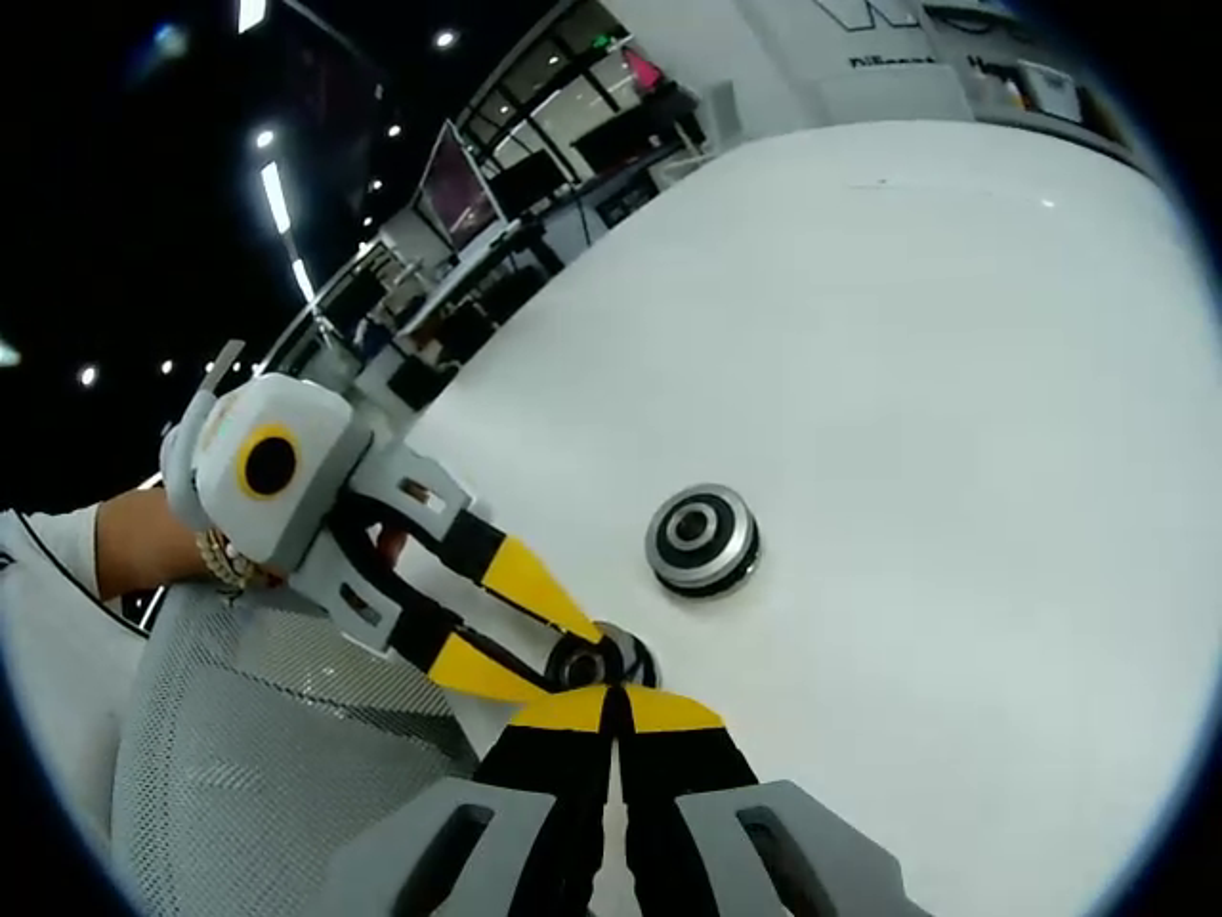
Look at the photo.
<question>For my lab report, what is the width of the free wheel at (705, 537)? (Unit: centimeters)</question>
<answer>approximately 4.2 cm</answer>
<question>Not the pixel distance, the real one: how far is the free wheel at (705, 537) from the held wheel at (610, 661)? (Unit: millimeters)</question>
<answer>approximately 55 mm</answer>
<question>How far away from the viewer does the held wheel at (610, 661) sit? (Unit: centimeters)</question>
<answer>approximately 13.2 cm</answer>
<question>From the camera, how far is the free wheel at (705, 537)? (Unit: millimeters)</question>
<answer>approximately 140 mm</answer>
